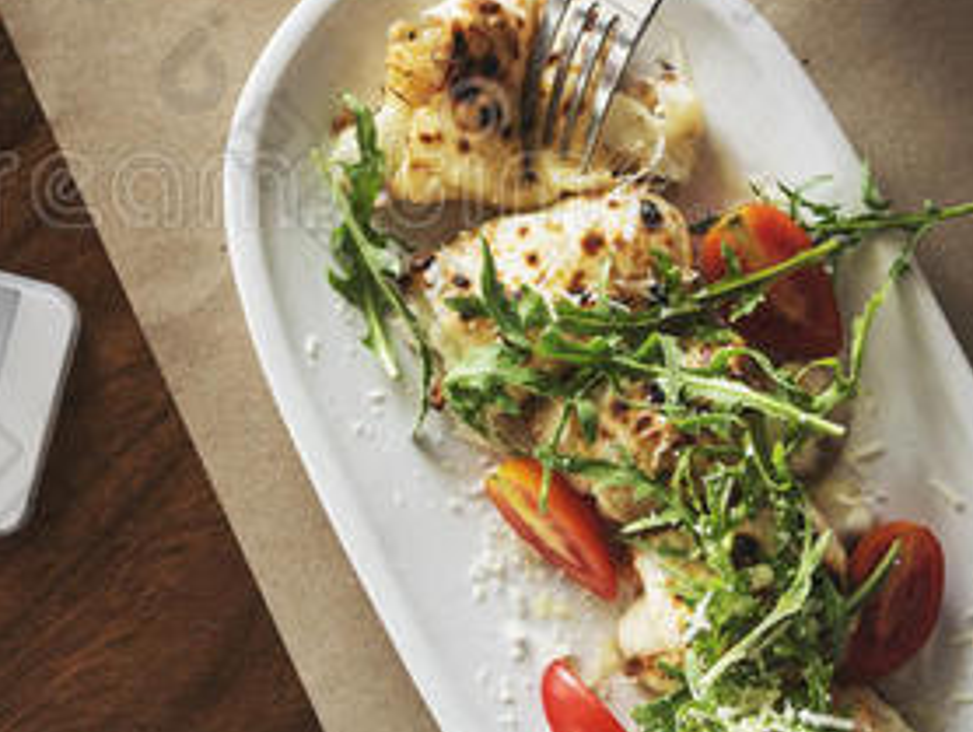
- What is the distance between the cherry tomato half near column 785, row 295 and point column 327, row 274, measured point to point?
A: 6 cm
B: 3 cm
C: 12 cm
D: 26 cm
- C
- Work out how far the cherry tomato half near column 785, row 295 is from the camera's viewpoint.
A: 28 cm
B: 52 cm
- B
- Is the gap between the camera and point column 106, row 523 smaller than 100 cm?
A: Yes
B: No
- A
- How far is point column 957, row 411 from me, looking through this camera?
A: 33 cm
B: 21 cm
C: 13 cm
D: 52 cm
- D
